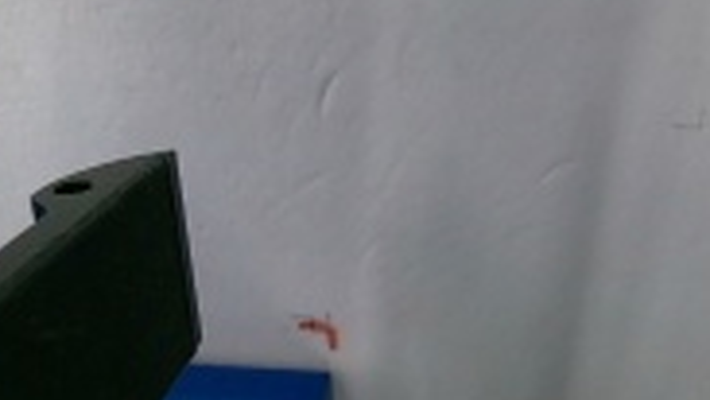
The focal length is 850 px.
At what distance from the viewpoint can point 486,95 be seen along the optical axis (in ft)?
0.616

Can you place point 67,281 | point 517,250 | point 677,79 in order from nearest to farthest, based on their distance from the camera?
1. point 67,281
2. point 677,79
3. point 517,250

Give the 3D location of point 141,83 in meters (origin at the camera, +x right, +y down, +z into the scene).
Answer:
(-0.046, -0.026, 0.199)

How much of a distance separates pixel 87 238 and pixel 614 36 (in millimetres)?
133

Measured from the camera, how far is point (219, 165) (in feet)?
0.668

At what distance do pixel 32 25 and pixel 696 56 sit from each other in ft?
0.480

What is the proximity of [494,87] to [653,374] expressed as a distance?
3.36 inches

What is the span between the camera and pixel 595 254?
7.77 inches

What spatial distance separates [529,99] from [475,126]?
0.046 ft

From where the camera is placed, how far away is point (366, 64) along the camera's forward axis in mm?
190

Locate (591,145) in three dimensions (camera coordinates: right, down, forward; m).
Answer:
(0.055, -0.012, 0.188)

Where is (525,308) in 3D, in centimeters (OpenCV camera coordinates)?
(4.2, 2.7, 20.5)

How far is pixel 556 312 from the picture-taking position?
20.4 centimetres

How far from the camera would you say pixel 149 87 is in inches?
7.85

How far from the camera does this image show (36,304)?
73mm

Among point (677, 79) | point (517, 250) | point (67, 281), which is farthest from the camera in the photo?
point (517, 250)

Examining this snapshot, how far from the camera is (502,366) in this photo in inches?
8.34

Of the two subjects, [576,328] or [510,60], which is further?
[576,328]

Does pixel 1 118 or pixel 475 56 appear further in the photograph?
pixel 1 118

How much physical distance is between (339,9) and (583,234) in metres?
0.077

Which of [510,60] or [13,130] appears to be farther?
[13,130]

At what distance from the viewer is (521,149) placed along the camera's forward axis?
0.627 feet
